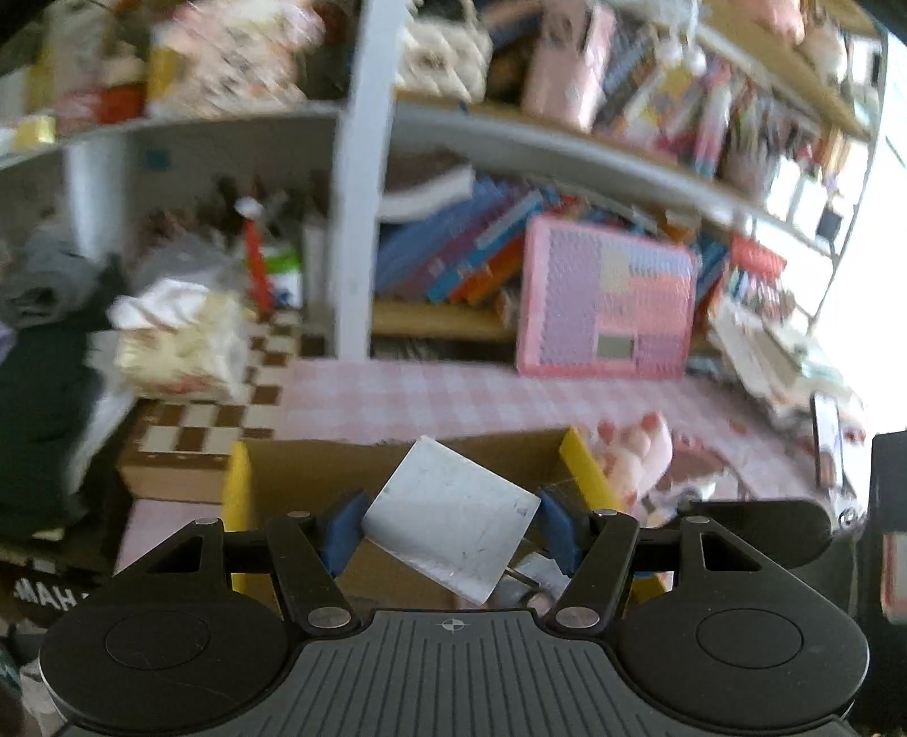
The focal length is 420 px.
The estimated width of the white charger block at (448, 518) is 0.045 m.
The white charger block at (448, 518) appears at a camera distance of 0.125 m.
The white charger block at (448, 518) and the box at (272, 477) sit about 0.184 m from each other.
